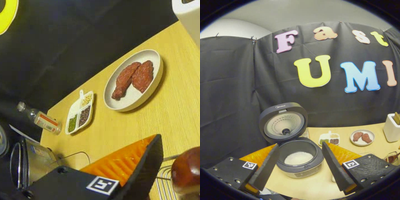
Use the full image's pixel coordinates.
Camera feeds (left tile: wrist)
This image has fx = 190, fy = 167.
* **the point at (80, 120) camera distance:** 637 millimeters
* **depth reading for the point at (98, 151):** 490 millimeters
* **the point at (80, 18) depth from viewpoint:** 653 millimeters
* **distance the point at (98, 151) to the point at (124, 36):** 467 millimeters
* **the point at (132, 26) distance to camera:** 630 millimeters
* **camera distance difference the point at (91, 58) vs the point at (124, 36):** 110 millimeters
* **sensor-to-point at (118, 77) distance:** 564 millimeters
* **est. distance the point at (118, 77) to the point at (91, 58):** 260 millimeters
